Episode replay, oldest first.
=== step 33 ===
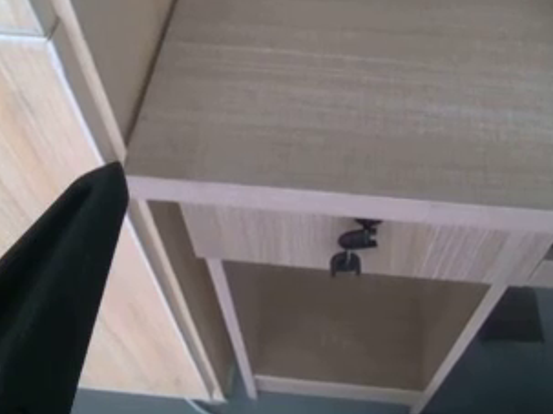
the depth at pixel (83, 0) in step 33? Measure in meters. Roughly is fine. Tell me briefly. Estimated at 0.35 metres.
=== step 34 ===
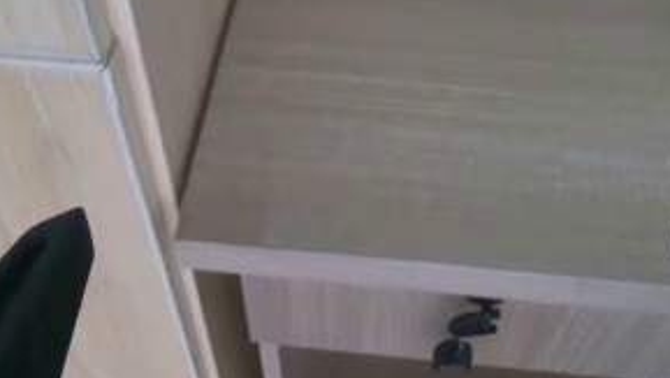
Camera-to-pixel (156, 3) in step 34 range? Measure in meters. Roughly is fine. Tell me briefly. Estimated at 0.36 metres.
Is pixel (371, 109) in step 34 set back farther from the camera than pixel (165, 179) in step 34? Yes
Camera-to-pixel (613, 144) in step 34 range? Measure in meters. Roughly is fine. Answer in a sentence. Pixel (613, 144) in step 34 sits about 0.45 metres away.
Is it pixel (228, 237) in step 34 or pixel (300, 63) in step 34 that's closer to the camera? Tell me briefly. Pixel (228, 237) in step 34, by the look of it.
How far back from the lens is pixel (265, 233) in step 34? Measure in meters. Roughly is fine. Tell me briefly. Looks like 0.40 metres.
